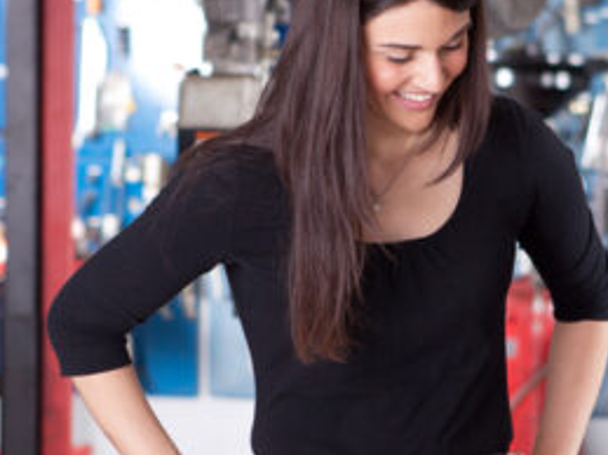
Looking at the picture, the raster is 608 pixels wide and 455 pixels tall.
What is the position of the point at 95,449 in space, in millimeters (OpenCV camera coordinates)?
(-1084, 1155, 8612)

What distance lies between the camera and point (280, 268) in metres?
2.04

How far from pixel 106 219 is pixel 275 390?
252 inches

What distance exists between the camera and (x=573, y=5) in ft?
25.5

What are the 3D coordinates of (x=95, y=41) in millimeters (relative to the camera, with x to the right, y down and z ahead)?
(-1063, -952, 8484)

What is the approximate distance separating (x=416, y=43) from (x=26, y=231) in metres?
3.33

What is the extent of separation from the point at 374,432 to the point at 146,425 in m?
0.44

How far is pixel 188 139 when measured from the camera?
4.39m

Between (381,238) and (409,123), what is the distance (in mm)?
147

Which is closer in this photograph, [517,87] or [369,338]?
[369,338]

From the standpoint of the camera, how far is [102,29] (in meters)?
8.49

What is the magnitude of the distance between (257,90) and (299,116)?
7.71 ft

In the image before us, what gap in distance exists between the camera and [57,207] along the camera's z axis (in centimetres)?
520

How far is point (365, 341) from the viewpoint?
2.01 metres

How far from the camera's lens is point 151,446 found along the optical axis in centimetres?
231

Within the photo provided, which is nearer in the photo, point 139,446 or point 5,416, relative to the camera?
point 139,446

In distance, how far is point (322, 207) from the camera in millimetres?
1968

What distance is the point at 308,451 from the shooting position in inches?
80.2

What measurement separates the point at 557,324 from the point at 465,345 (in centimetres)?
45

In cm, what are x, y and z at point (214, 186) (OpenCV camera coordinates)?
(-11, -5, 205)

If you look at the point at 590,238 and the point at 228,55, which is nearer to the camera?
the point at 590,238

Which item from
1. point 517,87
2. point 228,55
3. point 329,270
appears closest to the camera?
point 329,270

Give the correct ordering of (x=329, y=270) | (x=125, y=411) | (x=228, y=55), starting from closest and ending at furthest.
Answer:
(x=329, y=270)
(x=125, y=411)
(x=228, y=55)
